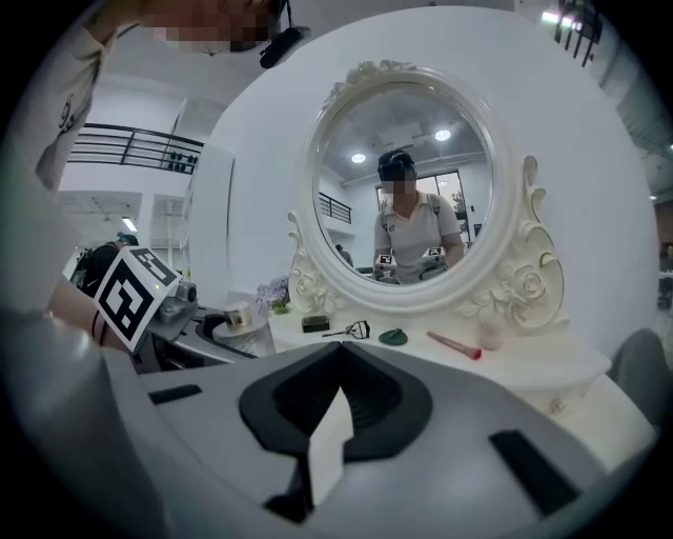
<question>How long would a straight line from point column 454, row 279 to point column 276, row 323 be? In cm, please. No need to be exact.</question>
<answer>About 44 centimeters.</answer>
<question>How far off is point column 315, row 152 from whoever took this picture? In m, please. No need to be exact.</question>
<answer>About 0.42 meters.</answer>
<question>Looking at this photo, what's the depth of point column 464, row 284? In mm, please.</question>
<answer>About 228 millimeters.</answer>
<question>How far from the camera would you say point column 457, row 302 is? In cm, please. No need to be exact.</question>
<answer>About 24 centimeters.</answer>
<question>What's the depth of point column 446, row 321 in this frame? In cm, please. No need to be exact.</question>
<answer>About 26 centimeters.</answer>
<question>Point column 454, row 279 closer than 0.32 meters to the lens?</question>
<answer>Yep.</answer>
